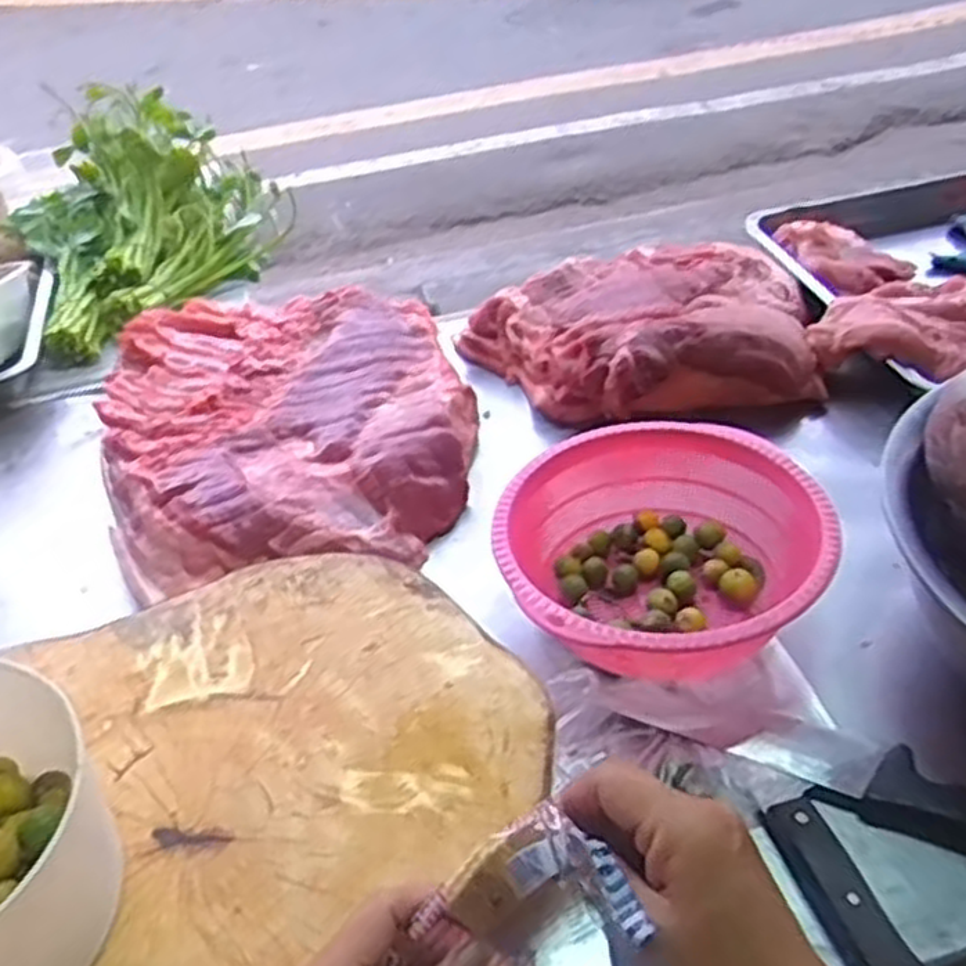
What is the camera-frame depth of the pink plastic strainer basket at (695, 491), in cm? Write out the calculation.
Opposite edges: (491, 549), (842, 549)
Actual span across the view ≈ 26.2 cm
Span in pixels = 842 − 491 = 351 px
Focal length ≈ 940 px
Depth = focal length × actual span / span in pixels = 940 × 26.2 / 351 = 70.2 cm
